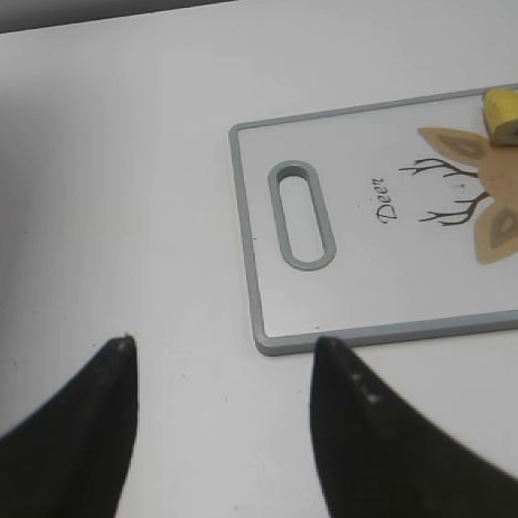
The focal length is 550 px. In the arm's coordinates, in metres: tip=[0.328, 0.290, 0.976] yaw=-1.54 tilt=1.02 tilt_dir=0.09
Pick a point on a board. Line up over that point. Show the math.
Board: pixel (300, 305)
Going straight down, the gripper lands: below the image
Error right in the image ≈ 0.036 m
Error up in the image ≈ 0.141 m
Image right, in the arm's axes = (cos(yaw), sin(yaw)) = (cos(-1.54), sin(-1.54)) = (0.031, -1.000)
Image up, in the arm's axes = (-sin(yaw), cos(yaw)) = (1.000, 0.031)
Move = error right * image right + error up * image up = 0.036 * (0.031, -1.000) + 0.141 * (1.000, 0.031) = (0.142, -0.032) m
Goal = tip + move = (0.328, 0.290) + (0.142, -0.032) = (0.470, 0.258) m
Length of the move = sqrt(0.142^2 + (-0.032)^2) = 0.146 m
Already lined up (within 0.02 m)? 0.146 >= 0.02, so no
